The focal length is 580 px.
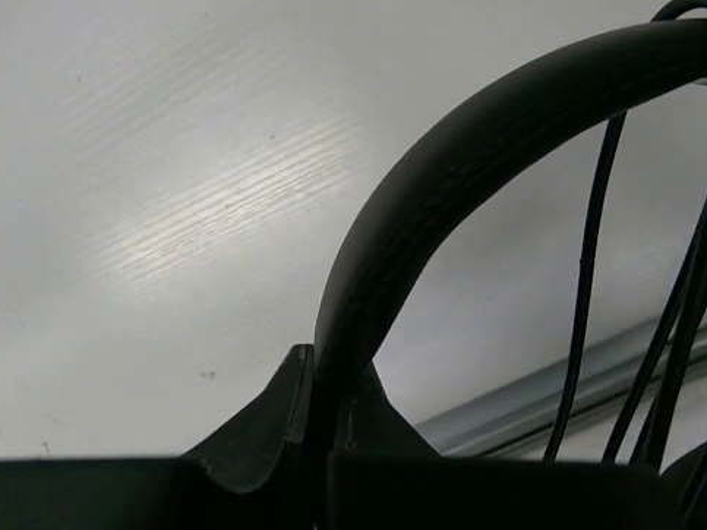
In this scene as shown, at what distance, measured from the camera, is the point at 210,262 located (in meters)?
0.330

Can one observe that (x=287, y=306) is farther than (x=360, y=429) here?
Yes

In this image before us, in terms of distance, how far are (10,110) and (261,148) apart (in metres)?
0.141

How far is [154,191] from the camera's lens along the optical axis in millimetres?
325

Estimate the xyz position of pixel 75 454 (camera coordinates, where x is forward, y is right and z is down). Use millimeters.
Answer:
(354, -175, 119)

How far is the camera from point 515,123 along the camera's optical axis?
0.099m

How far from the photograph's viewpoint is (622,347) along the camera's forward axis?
32.7 cm

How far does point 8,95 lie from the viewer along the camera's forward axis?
0.321 meters

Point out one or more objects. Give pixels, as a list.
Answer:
- thin black cable (584, 278)

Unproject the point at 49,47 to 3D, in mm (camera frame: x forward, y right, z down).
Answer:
(316, -164, -117)

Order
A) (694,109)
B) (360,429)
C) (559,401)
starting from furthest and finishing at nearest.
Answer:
1. (559,401)
2. (694,109)
3. (360,429)

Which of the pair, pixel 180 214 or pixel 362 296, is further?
pixel 180 214

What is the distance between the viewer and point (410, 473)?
34mm

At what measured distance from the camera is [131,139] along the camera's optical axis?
321 millimetres

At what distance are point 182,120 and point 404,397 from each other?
201mm

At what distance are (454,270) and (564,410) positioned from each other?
107 millimetres

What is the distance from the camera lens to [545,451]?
338 mm

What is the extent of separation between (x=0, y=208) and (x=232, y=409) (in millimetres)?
177
